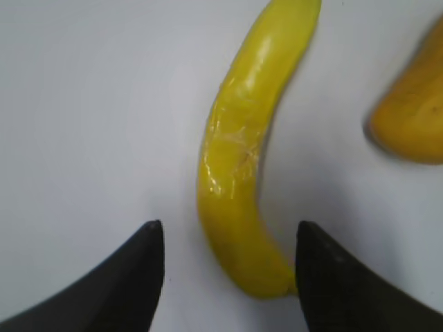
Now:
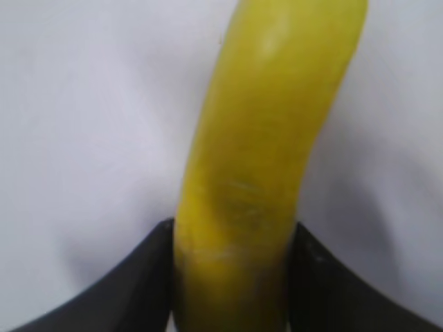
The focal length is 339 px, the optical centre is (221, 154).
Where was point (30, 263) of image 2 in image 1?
[92, 148]
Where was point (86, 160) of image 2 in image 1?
[135, 93]
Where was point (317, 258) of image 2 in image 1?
on the gripper
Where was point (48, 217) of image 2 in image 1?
[108, 123]
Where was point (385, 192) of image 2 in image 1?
[292, 130]
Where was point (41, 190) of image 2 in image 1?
[107, 107]
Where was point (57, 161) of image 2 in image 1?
[119, 92]
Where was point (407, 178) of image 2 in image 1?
[303, 123]
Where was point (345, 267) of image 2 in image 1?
on the gripper
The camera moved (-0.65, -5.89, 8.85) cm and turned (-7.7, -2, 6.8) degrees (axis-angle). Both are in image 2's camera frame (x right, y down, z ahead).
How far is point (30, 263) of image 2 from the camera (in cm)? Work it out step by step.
Same point in image 1: (92, 148)
Lens distortion: small
With the camera's turn undone = (92, 148) rotated by (7.7, 2, -6.8) degrees = (102, 117)
Shift in y = 117 - 263 = -146 px
Pixels from centre = 117 - 154 = -37 px
Depth = (focal length * move down - pixels from centre * move ahead) / shift = (339 * (-5.89) - (-37) * 8.85) / (-146) = (-1996.71 - (-327.45)) / (-146) = -1669.26 / (-146) = 11.4 cm
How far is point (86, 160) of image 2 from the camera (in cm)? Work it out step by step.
Same point in image 1: (135, 93)
Lens distortion: small
With the camera's turn undone = (135, 93) rotated by (7.7, 2, -6.8) degrees = (135, 56)
Shift in y = 56 - 160 = -104 px
Pixels from centre = 56 - 154 = -98 px
Depth = (focal length * move down - pixels from centre * move ahead) / shift = (339 * (-5.89) - (-98) * 8.85) / (-104) = (-1996.71 - (-867.3)) / (-104) = -1129.41 / (-104) = 10.9 cm
